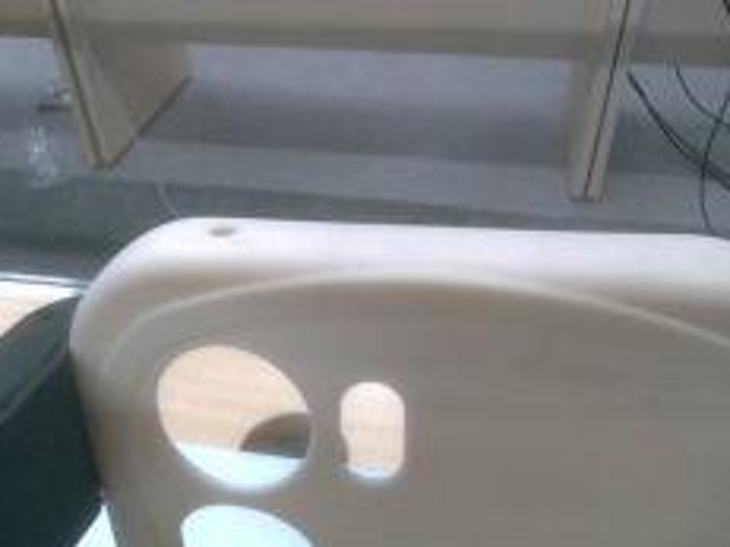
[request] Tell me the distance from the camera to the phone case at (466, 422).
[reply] Roughly 2.8 in
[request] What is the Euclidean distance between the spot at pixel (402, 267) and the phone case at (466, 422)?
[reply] Roughly 0.7 in
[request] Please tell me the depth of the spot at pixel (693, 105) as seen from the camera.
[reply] Roughly 65.8 in
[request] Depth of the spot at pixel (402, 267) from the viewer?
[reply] Roughly 2.7 in
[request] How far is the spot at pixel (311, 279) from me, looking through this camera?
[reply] Roughly 2.7 in
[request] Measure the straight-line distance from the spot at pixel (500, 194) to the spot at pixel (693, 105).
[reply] Roughly 20.2 in
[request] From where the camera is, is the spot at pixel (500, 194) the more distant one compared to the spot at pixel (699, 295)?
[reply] Yep
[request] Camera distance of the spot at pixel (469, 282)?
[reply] Roughly 2.6 in
